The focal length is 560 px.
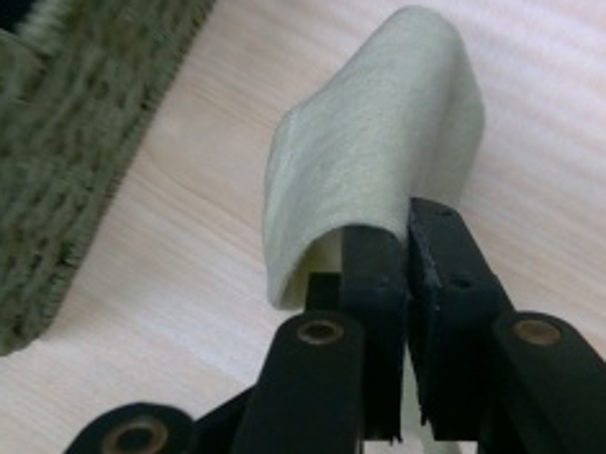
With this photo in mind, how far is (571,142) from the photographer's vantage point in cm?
16.9

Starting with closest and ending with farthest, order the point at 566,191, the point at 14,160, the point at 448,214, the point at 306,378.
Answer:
the point at 306,378
the point at 448,214
the point at 14,160
the point at 566,191

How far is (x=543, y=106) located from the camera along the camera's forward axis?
0.17m

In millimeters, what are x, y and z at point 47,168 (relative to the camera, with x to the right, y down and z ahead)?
(-67, -16, 151)

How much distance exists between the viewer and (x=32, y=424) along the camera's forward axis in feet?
0.67

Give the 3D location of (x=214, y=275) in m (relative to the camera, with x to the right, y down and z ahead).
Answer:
(-0.029, 0.016, 0.190)

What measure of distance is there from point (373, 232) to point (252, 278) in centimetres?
9.5

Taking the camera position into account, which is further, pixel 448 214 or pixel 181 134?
pixel 181 134

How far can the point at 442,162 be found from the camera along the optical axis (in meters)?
0.15

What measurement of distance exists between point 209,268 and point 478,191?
0.09m

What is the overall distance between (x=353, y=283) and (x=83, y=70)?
3.96 inches

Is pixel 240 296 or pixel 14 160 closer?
pixel 14 160

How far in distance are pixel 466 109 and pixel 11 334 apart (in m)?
0.15

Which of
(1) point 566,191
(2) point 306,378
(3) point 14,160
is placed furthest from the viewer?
(1) point 566,191

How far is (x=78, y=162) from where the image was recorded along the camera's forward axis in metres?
0.16

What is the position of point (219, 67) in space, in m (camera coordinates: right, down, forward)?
(-0.027, -0.053, 0.186)

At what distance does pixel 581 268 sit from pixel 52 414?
0.608ft

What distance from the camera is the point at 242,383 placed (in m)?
0.19

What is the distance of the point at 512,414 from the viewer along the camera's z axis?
0.06 meters

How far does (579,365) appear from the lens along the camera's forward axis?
0.06 meters

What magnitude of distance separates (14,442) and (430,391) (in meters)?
0.18

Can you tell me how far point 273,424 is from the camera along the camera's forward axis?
5.7 centimetres

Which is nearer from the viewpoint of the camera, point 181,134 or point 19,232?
point 19,232
